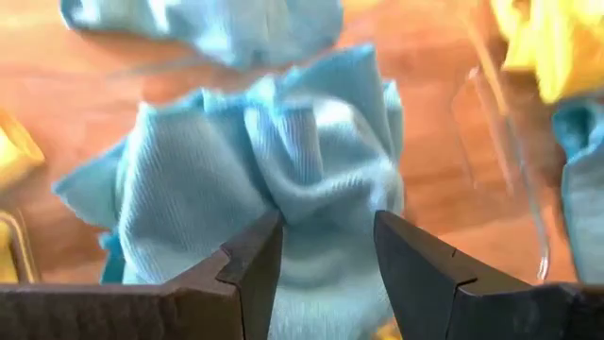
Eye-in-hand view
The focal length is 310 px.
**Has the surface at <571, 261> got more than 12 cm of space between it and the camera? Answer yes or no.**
yes

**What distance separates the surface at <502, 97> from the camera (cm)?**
28.0

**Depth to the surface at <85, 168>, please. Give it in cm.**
18.0

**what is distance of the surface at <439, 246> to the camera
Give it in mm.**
75

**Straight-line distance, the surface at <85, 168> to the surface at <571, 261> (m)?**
0.397

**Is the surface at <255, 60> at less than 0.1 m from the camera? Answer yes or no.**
no

